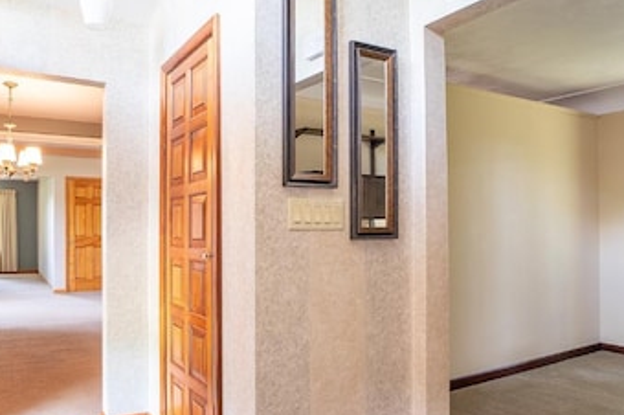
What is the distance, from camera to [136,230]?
9.59 ft

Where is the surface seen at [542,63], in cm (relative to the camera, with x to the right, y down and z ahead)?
(194, -124, 443)

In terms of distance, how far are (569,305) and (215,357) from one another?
4.01 m

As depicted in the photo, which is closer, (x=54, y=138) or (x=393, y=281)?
(x=393, y=281)

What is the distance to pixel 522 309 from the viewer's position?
4.40m

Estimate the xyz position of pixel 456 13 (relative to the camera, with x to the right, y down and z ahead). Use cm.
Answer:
(59, -82, 214)

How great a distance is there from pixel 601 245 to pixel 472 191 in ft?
6.89

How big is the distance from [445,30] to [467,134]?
179 centimetres

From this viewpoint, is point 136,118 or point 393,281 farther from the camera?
point 136,118

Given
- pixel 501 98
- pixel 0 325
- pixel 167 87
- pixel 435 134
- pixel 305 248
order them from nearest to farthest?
pixel 305 248
pixel 435 134
pixel 167 87
pixel 501 98
pixel 0 325

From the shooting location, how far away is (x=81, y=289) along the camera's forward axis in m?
8.91

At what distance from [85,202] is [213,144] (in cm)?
822

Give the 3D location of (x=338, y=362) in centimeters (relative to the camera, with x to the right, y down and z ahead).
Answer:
(10, 65, 202)

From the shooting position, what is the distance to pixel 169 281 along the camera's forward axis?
2.65 m

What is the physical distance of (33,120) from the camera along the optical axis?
571 centimetres

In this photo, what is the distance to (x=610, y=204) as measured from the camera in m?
5.25

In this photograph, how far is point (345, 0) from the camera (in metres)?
2.10

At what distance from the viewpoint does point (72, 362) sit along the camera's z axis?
161 inches

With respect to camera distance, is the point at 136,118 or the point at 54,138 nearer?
the point at 136,118

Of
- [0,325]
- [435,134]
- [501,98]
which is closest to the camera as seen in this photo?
[435,134]

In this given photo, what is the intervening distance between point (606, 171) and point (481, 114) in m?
1.97

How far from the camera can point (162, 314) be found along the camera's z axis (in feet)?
8.93

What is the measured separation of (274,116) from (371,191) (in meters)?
0.56
